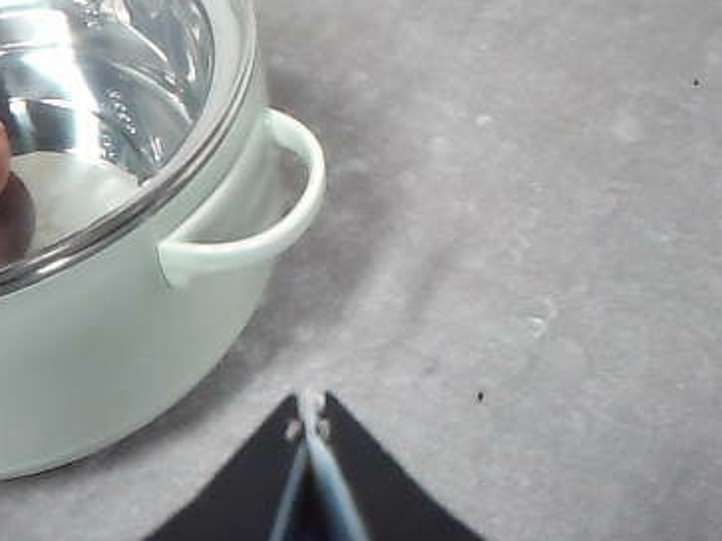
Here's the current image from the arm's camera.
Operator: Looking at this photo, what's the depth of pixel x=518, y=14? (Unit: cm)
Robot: 54cm
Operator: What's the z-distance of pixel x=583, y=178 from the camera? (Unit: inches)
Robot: 18in
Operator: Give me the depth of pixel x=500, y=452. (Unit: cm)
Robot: 38cm
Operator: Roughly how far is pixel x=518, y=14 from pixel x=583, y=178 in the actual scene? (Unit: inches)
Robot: 5in
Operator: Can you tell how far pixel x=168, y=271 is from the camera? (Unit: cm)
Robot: 29cm
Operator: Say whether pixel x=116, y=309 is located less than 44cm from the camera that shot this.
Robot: Yes
